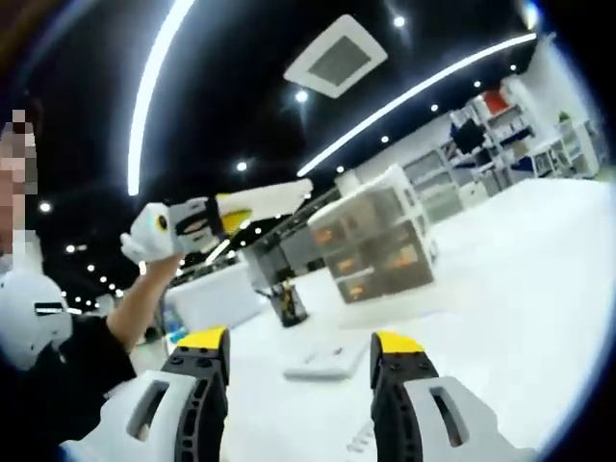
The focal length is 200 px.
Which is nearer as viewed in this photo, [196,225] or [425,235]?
[196,225]

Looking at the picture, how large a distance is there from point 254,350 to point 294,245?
0.897ft

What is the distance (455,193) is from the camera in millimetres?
1502

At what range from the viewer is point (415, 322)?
248 millimetres

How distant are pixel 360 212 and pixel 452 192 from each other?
1.775 meters

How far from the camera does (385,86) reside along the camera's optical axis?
97.04 inches

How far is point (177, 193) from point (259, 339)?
361.8 centimetres

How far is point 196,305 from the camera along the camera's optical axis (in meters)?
0.703

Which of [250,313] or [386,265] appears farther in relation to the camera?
[250,313]

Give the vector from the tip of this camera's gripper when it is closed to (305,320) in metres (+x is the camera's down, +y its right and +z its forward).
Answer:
(0.165, -0.002, 0.386)

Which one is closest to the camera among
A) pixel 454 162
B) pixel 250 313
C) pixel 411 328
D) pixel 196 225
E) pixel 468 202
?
pixel 411 328

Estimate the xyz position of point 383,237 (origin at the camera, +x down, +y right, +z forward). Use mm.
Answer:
(-2, 156, 371)

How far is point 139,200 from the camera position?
263.9 cm

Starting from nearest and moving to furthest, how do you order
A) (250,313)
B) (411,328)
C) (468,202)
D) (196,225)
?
(411,328) → (196,225) → (250,313) → (468,202)

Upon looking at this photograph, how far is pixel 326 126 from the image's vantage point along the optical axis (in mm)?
3247

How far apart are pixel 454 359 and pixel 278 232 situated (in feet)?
19.338

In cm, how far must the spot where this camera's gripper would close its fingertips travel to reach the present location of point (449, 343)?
16.9

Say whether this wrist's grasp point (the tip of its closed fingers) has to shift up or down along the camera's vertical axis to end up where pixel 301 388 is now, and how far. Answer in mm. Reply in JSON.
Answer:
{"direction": "down", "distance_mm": 145}

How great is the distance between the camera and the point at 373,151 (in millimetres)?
4929

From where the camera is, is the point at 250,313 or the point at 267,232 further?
the point at 267,232

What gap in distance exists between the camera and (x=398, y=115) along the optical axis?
3569 mm

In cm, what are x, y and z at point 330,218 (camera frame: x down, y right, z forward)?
(-4.2, 6.2, 44.1)

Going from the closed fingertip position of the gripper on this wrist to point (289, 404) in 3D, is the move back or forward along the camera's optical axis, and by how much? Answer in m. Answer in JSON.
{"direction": "forward", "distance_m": 0.062}

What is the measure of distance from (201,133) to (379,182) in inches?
107.68

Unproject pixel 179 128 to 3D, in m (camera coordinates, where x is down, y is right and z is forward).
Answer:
(-1.369, -1.526, 1.945)

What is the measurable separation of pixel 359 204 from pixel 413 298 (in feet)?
0.689

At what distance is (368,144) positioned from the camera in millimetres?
4531
